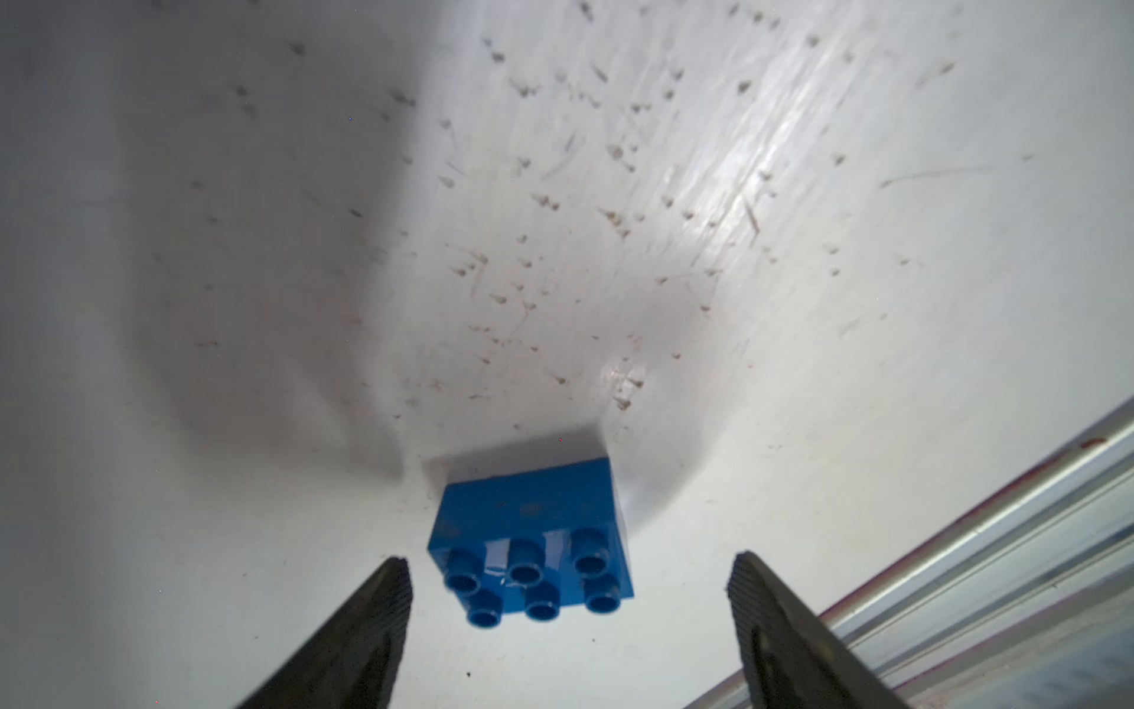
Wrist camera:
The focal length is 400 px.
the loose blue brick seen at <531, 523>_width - 4.7 cm.
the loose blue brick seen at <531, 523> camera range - 9.8 cm.
